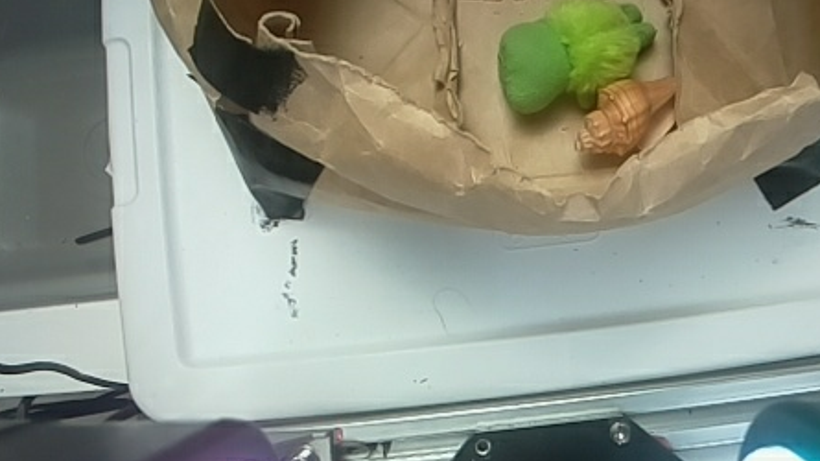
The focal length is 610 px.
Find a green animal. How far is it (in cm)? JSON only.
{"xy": [566, 54], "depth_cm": 25.9}
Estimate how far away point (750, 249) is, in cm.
27.9
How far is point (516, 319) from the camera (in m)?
0.280
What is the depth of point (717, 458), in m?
0.274
